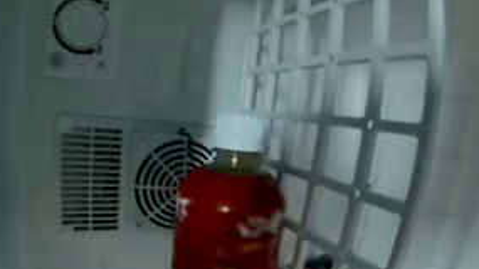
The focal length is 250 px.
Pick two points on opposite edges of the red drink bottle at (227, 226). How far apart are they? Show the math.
Physical size ≈ 6.0 cm
Endpoints: (176, 222), (281, 231)
Size in the image = √((281 − 176)² + (231 − 222)²) = 105 px
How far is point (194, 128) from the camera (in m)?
0.221
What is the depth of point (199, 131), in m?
0.223
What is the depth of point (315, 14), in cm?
14.8
